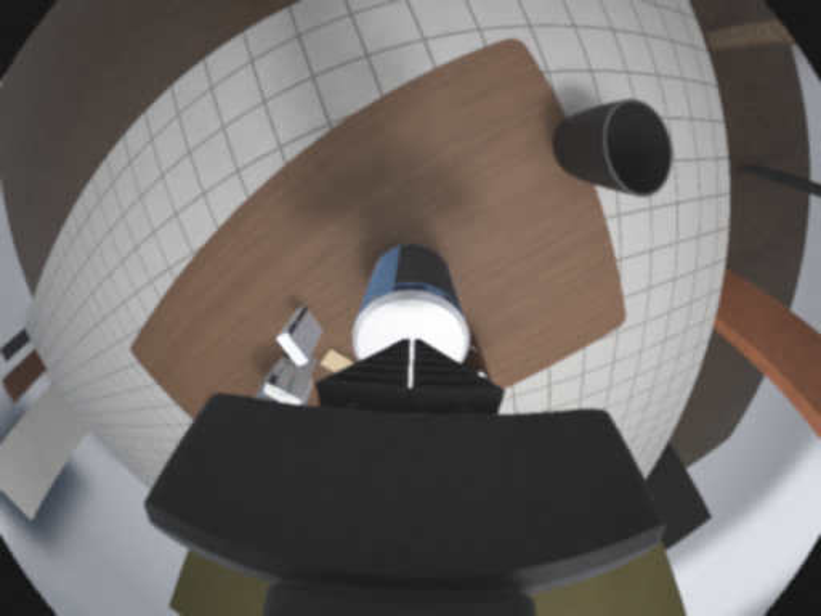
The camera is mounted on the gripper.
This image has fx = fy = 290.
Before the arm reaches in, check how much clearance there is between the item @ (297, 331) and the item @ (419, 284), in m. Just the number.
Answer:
0.073
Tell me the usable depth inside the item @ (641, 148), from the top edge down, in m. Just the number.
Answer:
0.084
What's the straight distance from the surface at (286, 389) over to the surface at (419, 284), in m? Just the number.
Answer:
0.181
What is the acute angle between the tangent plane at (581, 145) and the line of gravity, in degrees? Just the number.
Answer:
2
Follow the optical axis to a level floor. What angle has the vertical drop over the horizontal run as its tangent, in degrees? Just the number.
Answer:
62
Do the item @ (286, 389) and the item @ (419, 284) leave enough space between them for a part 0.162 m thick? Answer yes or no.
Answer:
no
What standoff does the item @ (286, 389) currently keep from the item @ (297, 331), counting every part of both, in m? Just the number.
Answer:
0.030
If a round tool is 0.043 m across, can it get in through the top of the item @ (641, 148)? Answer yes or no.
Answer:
yes
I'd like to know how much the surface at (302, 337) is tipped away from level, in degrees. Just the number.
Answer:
89
